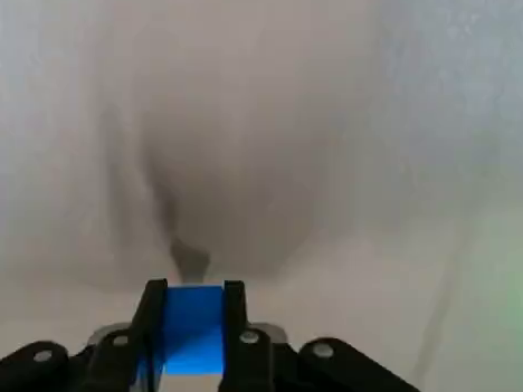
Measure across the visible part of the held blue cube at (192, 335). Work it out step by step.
Real span ≈ 2.6 cm
Opposite edges: (192, 286), (192, 374)
Apparent span = 374 − 286 = 88 px
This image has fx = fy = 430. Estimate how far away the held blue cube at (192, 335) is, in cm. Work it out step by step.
Distance = focal length × real span ÷ apparent span = 430 × 2.6 ÷ 88 = 12.7 cm
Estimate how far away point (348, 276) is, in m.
0.177
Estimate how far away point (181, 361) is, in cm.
13.0
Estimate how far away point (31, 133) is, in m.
0.140
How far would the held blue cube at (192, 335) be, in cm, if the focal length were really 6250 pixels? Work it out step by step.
Distance = focal length × real span ÷ apparent span = 6250 × 2.6 ÷ 88 = 184.7 cm
